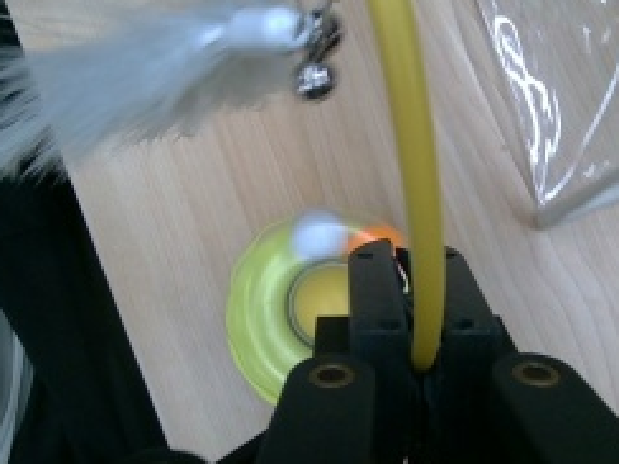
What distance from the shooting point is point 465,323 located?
8.3 cm

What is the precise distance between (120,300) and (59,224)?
86mm

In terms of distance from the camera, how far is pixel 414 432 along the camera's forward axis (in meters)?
0.083

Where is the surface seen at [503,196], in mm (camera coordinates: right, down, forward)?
(111, -20, 308)

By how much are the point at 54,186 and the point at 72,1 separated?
11.5cm

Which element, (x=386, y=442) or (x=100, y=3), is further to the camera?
(x=100, y=3)

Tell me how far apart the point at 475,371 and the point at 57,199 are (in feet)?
1.142

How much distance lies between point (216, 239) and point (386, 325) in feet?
0.779

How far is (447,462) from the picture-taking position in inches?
3.14

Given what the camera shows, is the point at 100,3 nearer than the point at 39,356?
Yes

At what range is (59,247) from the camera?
363 mm

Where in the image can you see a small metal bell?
(313, 79)

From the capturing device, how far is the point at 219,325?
311 mm

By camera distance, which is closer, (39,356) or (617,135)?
(617,135)

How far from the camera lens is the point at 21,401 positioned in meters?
0.368

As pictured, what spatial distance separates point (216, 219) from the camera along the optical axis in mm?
314

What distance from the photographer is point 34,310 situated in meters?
0.355

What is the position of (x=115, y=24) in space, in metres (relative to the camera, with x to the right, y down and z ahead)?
(-0.108, -0.116, 0.321)
